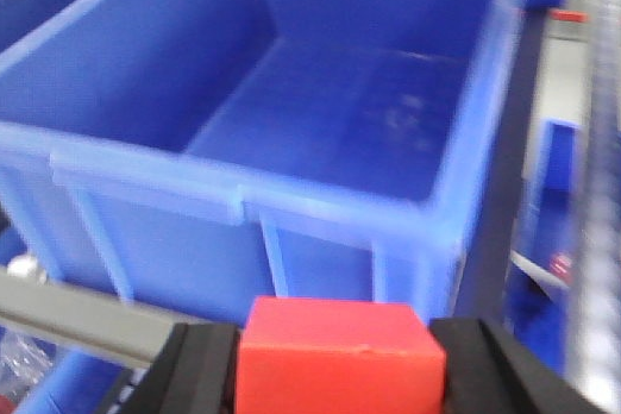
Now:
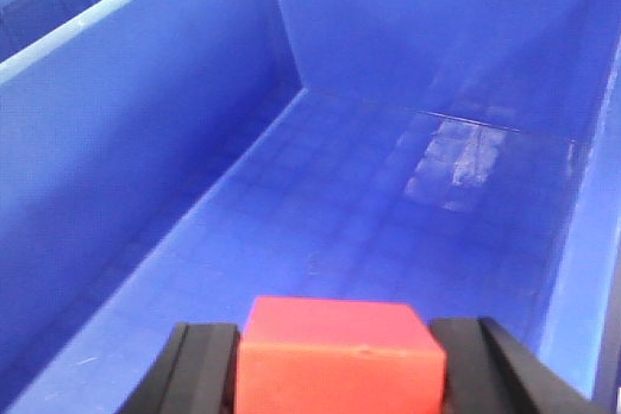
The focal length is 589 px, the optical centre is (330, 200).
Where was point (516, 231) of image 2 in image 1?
[447, 122]
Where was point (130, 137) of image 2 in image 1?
[161, 65]
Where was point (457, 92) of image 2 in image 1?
[399, 31]
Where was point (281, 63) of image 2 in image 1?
[260, 17]
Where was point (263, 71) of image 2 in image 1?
[247, 23]
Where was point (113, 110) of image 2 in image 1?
[151, 42]
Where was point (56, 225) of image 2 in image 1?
[117, 126]
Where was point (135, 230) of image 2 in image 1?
[165, 139]
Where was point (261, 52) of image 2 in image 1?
[245, 8]
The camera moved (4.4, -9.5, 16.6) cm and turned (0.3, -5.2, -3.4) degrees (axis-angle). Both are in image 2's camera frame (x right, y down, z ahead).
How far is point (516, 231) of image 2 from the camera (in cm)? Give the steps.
Match in image 1: (447, 122)
Lens distortion: small
Corrected for the turn = (447, 122) rotated by (-0.3, 5.2, 3.4) degrees = (508, 132)
Parallax in y = 132 - 231 = -99 px
Pixels from centre = 132 - 200 = -68 px
Depth = (focal length * move down - pixels from centre * move ahead) / parallax = (589 * (-9.5) - (-68) * 16.6) / (-99) = (-5595.5 - (-1128.8)) / (-99) = -4466.7 / (-99) = 45.1 cm
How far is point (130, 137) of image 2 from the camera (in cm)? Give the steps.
Match in image 1: (161, 65)
Lens distortion: small
Corrected for the turn = (161, 65) rotated by (-0.3, 5.2, 3.4) degrees = (226, 63)
Parallax in x = 226 - 130 = 96 px
Pixels from centre = 226 - 330 = -104 px
Depth = (focal length * move right - pixels from centre * move ahead) / parallax = (589 * 4.4 - (-104) * 16.6) / 96 = (2591.6 - (-1726.4)) / 96 = 4318 / 96 = 45.0 cm
